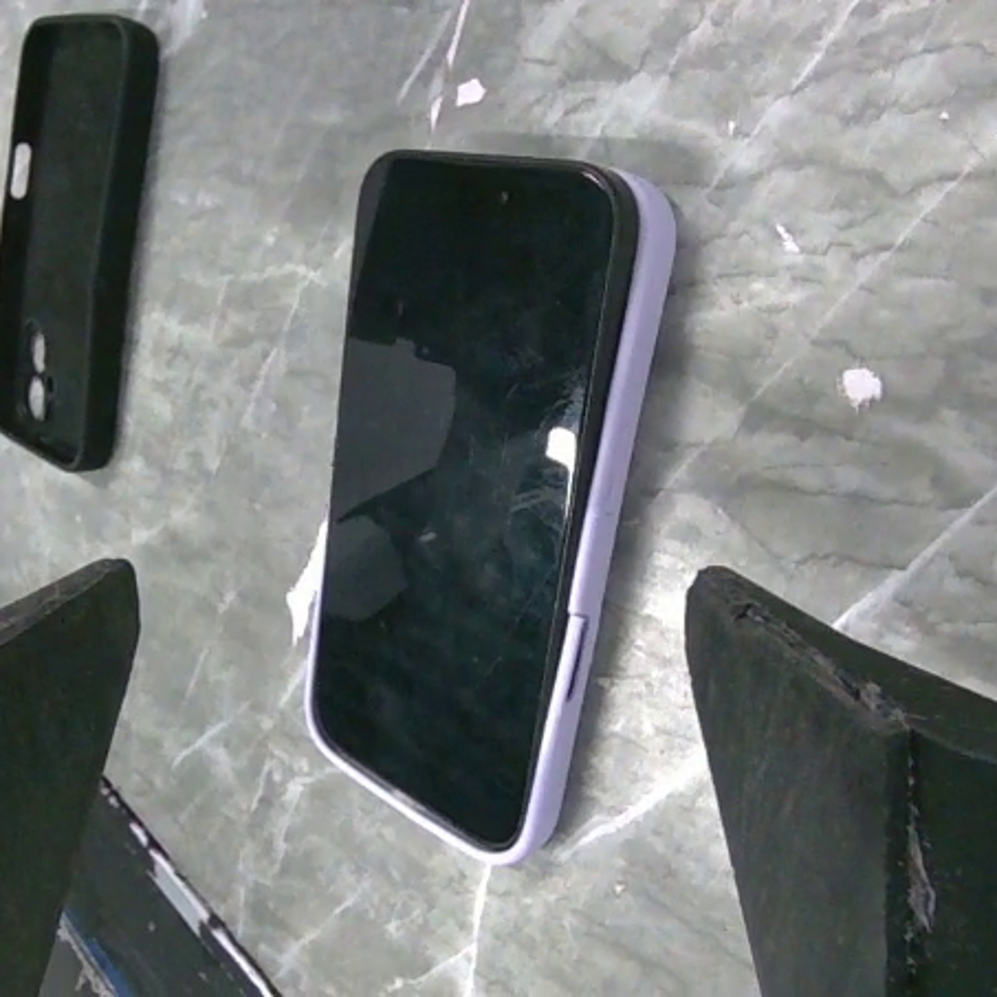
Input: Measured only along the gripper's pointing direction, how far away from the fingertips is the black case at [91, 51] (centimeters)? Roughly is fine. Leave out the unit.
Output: 23
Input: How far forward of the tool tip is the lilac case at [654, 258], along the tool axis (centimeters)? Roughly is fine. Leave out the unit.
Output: 6
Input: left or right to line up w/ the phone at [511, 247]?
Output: right
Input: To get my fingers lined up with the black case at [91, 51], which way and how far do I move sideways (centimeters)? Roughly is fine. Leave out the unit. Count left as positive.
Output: 12
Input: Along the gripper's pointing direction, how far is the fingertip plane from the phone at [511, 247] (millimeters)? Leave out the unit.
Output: 74
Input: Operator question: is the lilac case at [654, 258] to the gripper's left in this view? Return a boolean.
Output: False
